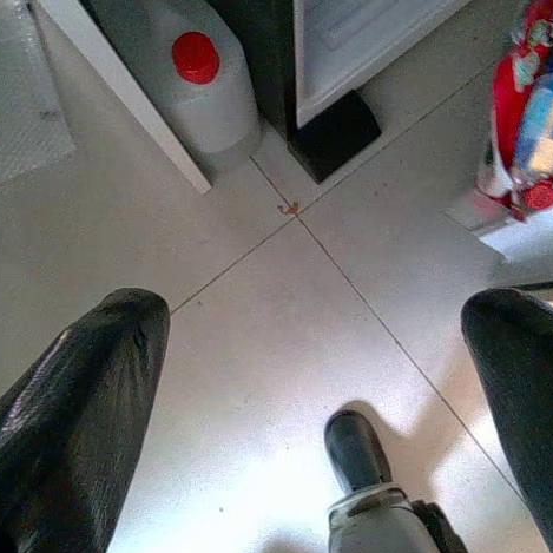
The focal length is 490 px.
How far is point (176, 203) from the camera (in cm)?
67.4
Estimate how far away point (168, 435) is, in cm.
64.3
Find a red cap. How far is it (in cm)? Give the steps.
Position in the image: (196, 73)
Edges: (172, 58), (219, 58)
Span in pixels = 219 - 172 = 47 px
Physical span ~ 4.4 cm
Depth = focal length * physical span / span in pixels = 490 * 4.4 / 47 = 45.9 cm
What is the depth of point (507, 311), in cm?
8.8
